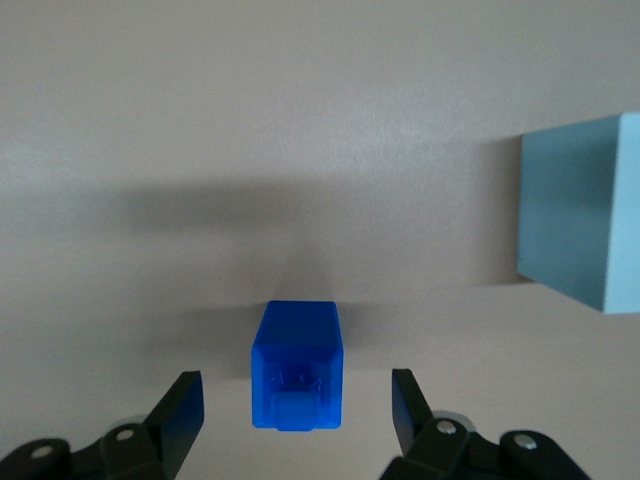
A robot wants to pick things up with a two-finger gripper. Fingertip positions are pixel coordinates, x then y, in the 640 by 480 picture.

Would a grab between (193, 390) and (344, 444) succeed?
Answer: No

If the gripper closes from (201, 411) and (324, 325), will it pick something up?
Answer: No

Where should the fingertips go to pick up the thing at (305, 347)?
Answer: [[235, 370], [360, 370]]

